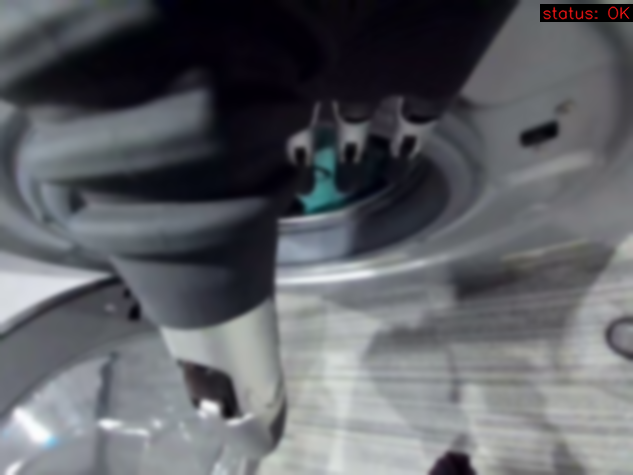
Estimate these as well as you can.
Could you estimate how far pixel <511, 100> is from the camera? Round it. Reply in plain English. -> 15 cm or so.
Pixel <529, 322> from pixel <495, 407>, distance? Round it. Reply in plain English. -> About 16 cm apart.
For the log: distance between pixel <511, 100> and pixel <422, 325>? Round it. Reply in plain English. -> 53 cm
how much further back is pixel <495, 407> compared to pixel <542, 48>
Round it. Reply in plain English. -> Something like 40 cm.
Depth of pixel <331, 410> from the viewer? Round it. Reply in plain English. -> 71 cm.
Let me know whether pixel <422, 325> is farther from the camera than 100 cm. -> no
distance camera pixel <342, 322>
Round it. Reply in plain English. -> The depth is 72 cm.
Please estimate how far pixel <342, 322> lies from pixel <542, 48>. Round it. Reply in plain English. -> Looks like 66 cm.
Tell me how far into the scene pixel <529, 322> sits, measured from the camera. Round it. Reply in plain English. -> About 50 cm.
